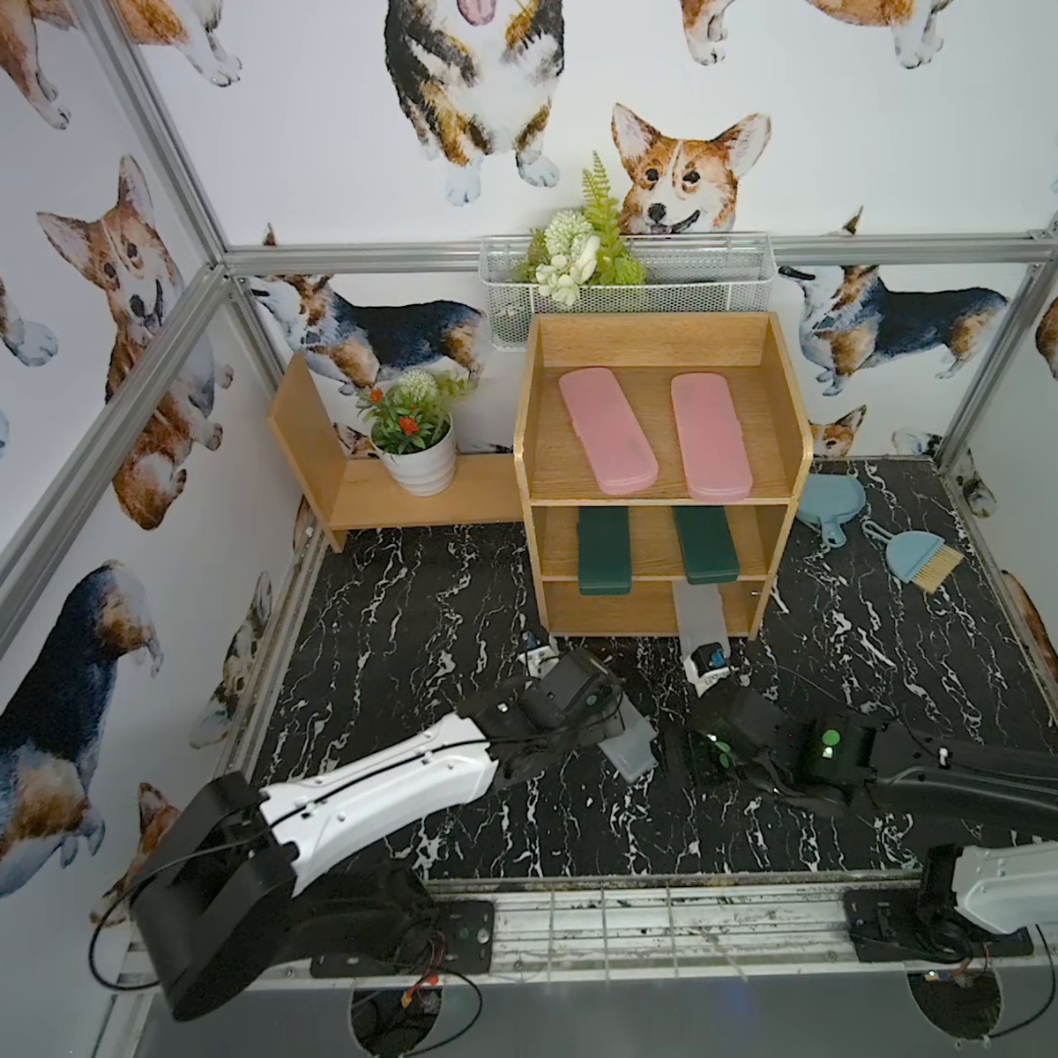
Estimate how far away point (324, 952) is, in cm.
56.2
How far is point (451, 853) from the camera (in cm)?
81.6
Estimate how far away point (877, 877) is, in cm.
80.8
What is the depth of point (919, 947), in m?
0.739
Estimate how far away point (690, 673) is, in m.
0.757
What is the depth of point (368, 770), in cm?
50.1
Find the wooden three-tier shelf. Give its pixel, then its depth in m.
(768, 408), 0.862 m
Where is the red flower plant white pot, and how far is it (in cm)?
(413, 428), 99.5 cm
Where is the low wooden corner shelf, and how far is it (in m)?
(350, 493), 1.117 m
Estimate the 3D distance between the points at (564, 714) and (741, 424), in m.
0.415
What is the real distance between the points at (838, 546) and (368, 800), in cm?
83.3
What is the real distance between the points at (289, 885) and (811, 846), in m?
0.629
